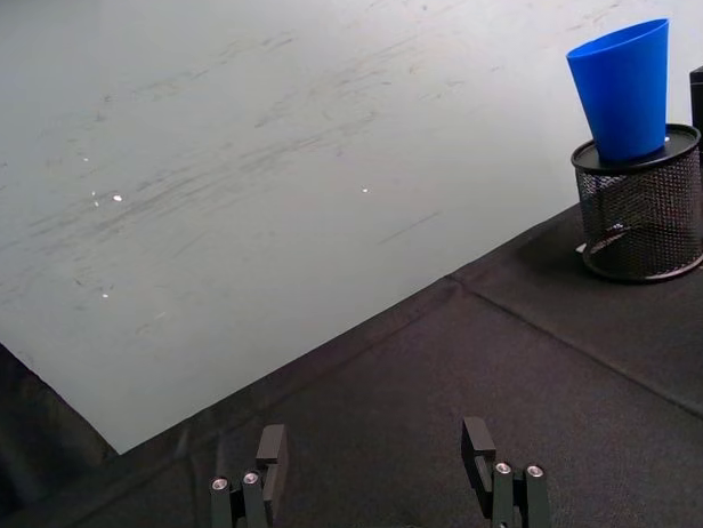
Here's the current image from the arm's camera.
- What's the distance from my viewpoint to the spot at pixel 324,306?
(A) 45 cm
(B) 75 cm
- B
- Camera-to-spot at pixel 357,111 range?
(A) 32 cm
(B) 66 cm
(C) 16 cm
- B
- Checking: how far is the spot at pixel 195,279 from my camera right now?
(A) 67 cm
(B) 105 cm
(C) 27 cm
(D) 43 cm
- A
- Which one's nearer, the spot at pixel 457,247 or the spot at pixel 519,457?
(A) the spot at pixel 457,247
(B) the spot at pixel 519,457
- B
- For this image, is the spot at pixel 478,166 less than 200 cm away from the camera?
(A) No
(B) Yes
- B
